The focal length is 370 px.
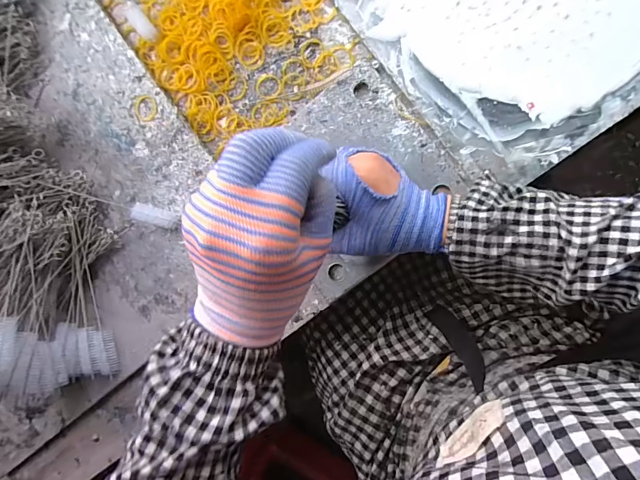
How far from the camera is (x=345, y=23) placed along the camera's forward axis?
0.407m

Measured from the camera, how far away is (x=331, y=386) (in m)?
0.486

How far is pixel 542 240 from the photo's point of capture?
280 mm

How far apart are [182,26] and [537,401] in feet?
1.667

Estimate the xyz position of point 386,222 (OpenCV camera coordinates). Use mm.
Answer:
(56, -14, 307)

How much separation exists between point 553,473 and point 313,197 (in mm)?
204

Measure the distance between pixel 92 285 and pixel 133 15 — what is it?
12.58 inches

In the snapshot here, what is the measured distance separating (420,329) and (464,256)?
0.184 m

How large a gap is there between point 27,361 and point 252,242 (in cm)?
36.0

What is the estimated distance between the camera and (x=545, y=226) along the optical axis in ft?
0.919

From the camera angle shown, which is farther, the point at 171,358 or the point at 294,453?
the point at 294,453

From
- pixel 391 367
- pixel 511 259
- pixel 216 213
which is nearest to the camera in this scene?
pixel 216 213

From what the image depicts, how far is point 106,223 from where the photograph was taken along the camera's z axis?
0.464 m

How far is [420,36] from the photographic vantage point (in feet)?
1.255

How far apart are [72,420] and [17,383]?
11.3 centimetres

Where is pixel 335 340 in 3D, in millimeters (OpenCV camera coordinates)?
(22, 130, 482)

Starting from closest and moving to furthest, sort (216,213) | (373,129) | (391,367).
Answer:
(216,213) < (373,129) < (391,367)

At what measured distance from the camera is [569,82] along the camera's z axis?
1.138ft

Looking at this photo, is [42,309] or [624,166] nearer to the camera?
[42,309]

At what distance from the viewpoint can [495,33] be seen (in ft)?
1.191

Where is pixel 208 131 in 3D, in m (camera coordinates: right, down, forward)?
(-0.126, -0.126, 0.445)

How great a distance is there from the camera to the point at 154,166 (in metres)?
0.452

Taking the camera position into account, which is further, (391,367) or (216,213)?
(391,367)
